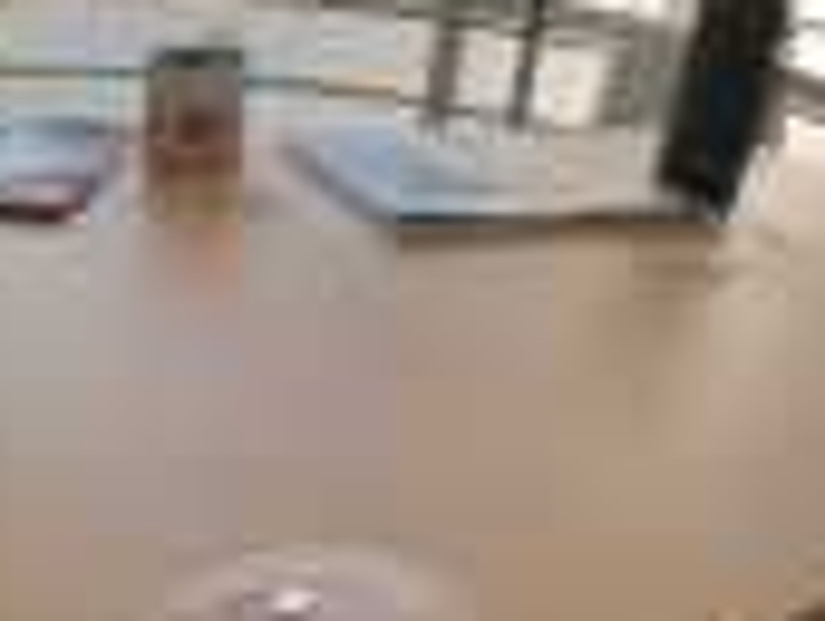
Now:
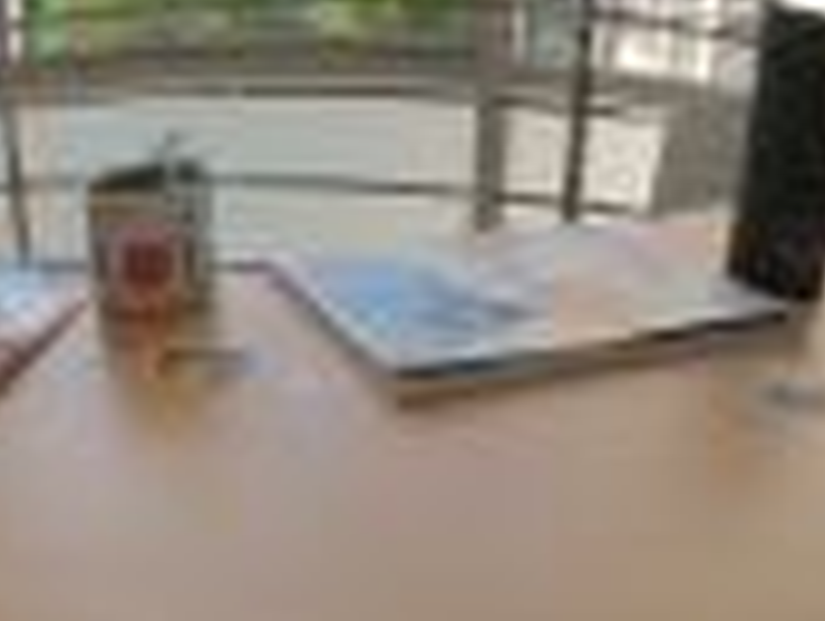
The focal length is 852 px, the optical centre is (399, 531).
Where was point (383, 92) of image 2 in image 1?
[348, 4]
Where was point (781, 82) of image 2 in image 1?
[713, 31]
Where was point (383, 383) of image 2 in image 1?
[383, 225]
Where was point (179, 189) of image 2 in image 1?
[225, 69]
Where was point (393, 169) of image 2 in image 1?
[350, 76]
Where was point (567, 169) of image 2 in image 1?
[515, 88]
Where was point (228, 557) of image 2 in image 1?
[282, 326]
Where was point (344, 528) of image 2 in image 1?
[365, 314]
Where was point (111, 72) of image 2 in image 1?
out of view
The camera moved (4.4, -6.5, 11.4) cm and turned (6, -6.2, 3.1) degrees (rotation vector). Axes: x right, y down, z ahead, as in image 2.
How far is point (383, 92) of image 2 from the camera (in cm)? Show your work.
In image 1: (348, 4)
Lens distortion: too large to triangulate
Estimated depth ≈ 165.7 cm
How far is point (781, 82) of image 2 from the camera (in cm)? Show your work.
In image 1: (713, 31)
Lens distortion: too large to triangulate
Estimated depth ≈ 47.5 cm
